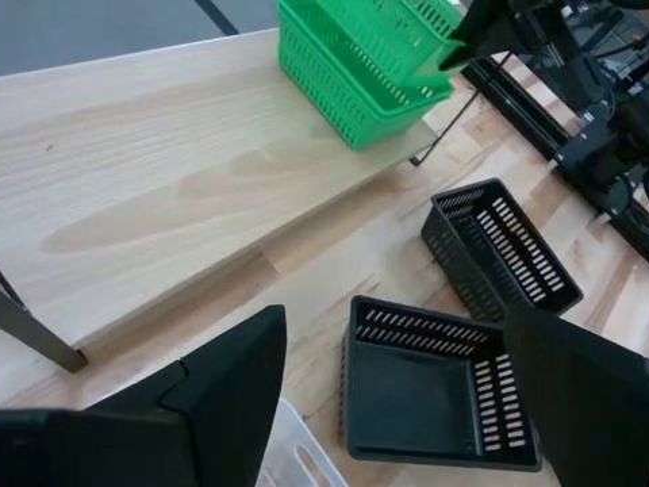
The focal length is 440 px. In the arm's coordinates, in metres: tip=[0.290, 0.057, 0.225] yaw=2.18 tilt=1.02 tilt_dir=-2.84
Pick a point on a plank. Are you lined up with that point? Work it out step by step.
Plank: at (122, 149)
Spot straight below the gripper: (213, 461)
Offset right in the picture: about -0.109 m
Offset up in the picture: about 0.195 m
Picture right, in the arm's axes = (cos(yaw), sin(yaw)) = (cos(2.18), sin(2.18)) = (-0.572, 0.820)
Picture up, in the arm's axes = (-sin(yaw), cos(yaw)) = (-0.820, -0.572)
Move = offset right * picture right + offset up * picture up = -0.109 * (-0.572, 0.820) + 0.195 * (-0.820, -0.572) = (-0.098, -0.201) m
New position = tip + move = (0.290, 0.057) + (-0.098, -0.201) = (0.192, -0.144) m
Distance to move = sqrt((-0.098)^2 + (-0.201)^2) = 0.224 m
Lined up (within 0.02 m)? 0.224 >= 0.02, so no
